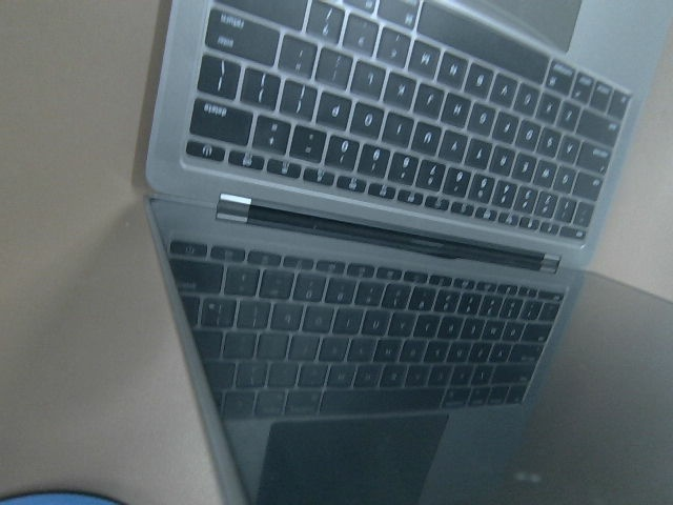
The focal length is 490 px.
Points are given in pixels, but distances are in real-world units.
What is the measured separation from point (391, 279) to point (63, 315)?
0.497 ft

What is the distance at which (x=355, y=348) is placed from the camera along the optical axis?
4.88 inches

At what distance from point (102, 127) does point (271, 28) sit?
86 mm

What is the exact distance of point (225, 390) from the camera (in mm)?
92

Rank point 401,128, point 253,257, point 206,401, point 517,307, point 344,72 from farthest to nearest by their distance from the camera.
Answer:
1. point 401,128
2. point 344,72
3. point 517,307
4. point 253,257
5. point 206,401

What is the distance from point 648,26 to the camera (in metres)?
0.316

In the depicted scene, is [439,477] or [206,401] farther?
[439,477]

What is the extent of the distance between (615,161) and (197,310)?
323 millimetres

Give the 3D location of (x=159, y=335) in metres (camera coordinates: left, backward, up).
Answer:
(0.088, -0.243, -0.040)

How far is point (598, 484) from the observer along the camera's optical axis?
134mm

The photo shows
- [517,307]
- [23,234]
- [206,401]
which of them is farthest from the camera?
[23,234]

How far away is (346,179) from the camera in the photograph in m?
0.253

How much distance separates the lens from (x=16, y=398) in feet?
0.731

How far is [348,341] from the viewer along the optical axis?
0.414ft

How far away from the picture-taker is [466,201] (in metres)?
0.291

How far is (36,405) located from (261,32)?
201 mm

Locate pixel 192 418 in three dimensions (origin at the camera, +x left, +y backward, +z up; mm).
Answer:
(77, -263, -87)

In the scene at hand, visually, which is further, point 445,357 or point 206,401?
point 445,357

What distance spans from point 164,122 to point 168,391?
0.443 ft

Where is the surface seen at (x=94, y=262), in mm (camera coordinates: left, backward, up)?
(110, -222, -3)

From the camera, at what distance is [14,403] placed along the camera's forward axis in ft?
0.732

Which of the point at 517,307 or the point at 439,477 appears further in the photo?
the point at 517,307

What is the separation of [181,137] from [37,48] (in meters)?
0.063
